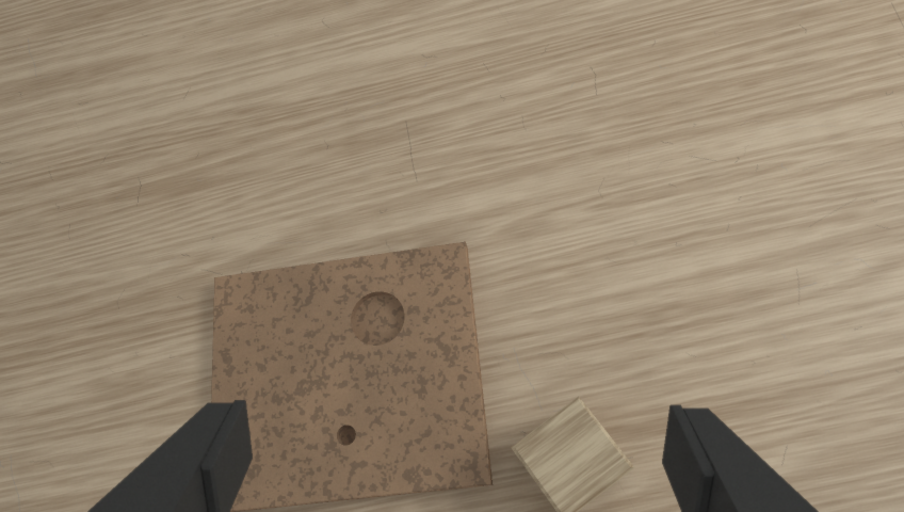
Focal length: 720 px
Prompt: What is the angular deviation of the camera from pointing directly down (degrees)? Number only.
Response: 22

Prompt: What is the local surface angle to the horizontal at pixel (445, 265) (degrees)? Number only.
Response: 0

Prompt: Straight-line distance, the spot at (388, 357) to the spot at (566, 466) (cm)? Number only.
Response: 10.3

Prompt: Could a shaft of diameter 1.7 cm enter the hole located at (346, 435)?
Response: no

